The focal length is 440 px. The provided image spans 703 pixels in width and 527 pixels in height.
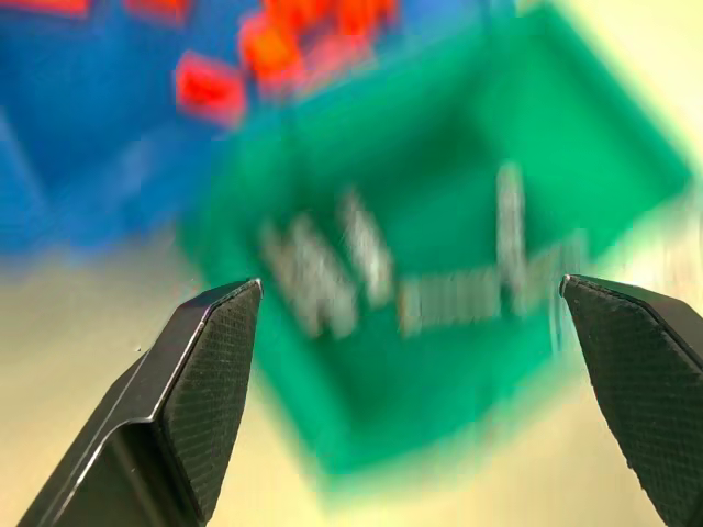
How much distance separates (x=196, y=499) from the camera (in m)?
0.063

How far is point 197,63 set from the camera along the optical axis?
221mm

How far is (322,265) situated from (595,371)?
12.9 cm

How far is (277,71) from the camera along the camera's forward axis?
0.221 meters

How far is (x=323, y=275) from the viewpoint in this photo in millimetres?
199

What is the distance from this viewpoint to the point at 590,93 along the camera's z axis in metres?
0.190

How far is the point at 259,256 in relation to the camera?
0.646 ft

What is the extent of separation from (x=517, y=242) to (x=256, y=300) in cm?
15.9

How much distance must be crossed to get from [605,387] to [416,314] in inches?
4.81

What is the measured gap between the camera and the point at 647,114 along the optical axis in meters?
0.182

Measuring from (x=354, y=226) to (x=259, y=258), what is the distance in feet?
0.156

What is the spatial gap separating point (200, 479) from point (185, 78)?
7.97 inches

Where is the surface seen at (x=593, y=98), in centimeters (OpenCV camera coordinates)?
(11.0, -7.3, 18.9)

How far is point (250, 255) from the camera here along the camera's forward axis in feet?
0.648

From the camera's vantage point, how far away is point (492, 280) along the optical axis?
21.4cm

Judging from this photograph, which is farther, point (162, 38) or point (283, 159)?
point (162, 38)

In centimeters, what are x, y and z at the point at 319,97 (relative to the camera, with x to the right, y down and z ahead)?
(-1.0, -6.0, 15.6)

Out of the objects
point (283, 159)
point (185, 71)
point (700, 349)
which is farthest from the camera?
point (185, 71)

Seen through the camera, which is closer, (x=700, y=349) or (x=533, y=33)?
(x=700, y=349)

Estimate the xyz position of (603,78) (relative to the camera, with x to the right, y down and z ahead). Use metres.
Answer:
(0.112, -0.080, 0.186)

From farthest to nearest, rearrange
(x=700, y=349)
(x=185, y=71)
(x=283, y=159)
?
(x=185, y=71)
(x=283, y=159)
(x=700, y=349)

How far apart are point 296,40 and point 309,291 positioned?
135mm

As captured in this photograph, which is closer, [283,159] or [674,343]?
[674,343]
